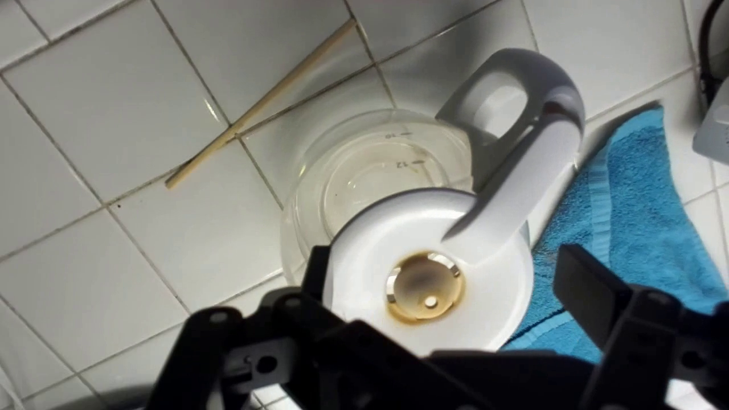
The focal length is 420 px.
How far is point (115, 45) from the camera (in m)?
0.272
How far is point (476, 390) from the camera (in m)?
0.083
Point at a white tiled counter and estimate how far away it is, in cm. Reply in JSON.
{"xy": [211, 256], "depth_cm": 33.0}
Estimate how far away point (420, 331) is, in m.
0.206
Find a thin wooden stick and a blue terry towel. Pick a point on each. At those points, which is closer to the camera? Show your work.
Thin wooden stick: pixel (262, 105), depth ≈ 29.2 cm
Blue terry towel: pixel (632, 205), depth ≈ 33.9 cm
Comparison: 29.2 < 33.9
Answer: thin wooden stick
